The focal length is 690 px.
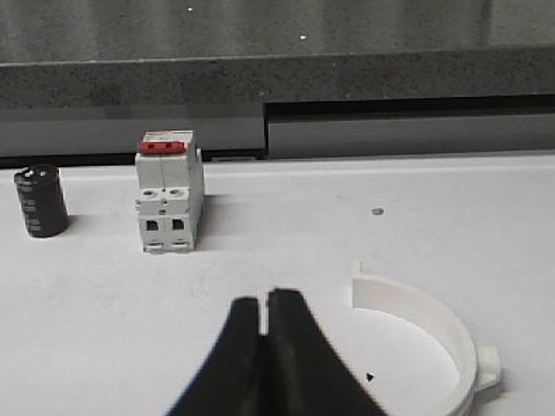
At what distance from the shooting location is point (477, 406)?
1.146ft

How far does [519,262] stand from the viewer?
452 mm

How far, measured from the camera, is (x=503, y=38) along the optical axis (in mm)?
540

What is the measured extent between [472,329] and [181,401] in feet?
1.117

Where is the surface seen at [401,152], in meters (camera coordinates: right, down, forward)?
(0.105, -0.048, 0.591)

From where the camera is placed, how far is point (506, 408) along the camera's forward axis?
0.348 meters

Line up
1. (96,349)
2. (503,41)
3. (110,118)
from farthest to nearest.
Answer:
(110,118) > (503,41) > (96,349)

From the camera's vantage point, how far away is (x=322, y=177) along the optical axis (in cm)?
56.0

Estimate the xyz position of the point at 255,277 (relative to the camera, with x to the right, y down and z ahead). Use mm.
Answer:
(-15, 45, 449)

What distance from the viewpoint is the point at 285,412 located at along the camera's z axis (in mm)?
86

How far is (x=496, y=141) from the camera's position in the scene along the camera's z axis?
584 mm

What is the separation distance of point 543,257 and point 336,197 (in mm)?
153

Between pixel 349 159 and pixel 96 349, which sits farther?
pixel 349 159

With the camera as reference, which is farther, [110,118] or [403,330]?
[110,118]

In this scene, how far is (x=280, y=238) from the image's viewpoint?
48.7 cm

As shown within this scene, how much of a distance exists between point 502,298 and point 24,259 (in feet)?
1.030

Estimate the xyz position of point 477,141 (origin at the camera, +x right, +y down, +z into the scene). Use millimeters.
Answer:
(168, -56, 585)

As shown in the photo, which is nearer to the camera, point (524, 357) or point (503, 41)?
point (524, 357)

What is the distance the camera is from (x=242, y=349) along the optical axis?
94mm

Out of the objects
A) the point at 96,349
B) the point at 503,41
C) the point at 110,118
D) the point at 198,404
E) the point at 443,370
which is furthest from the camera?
the point at 110,118

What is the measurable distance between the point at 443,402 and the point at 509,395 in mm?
48

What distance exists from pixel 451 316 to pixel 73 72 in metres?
0.342

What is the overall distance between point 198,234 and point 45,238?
11.1cm
